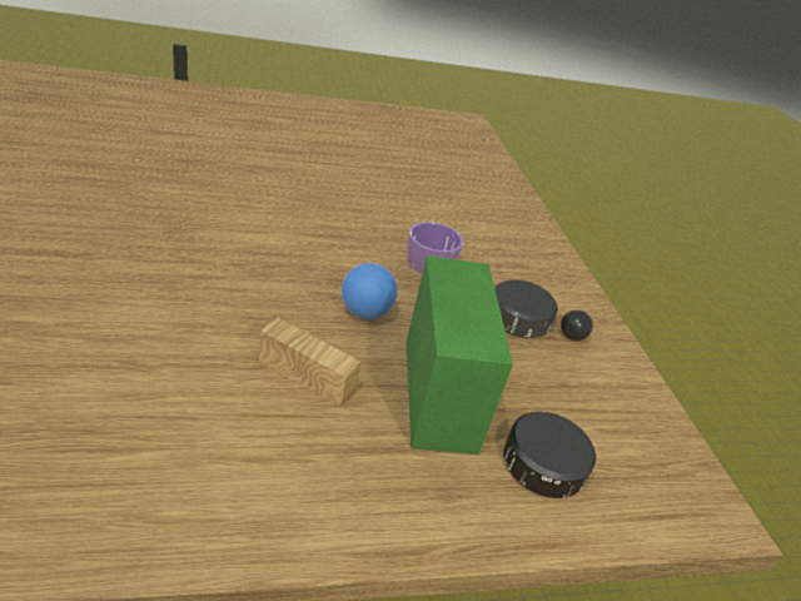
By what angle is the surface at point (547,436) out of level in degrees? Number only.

0

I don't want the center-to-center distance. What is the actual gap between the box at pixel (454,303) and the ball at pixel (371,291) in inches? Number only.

1.4

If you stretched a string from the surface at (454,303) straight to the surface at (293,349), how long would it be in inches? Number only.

6.7

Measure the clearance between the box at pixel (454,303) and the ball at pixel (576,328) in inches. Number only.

5.4

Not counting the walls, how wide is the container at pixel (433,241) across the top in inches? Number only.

2.7

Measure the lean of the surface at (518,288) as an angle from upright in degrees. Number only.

90

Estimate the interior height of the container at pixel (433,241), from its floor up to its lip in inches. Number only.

1.6

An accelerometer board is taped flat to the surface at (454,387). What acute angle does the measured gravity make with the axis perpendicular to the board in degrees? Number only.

90

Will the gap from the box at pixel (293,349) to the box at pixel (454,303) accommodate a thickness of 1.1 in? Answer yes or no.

Yes.

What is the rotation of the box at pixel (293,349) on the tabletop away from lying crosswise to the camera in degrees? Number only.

30

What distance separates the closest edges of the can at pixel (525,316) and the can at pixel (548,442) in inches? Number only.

6.0

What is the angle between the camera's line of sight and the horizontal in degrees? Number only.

36

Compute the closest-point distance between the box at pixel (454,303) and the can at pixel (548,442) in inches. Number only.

0.9

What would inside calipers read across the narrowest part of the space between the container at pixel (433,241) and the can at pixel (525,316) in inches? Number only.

2.9

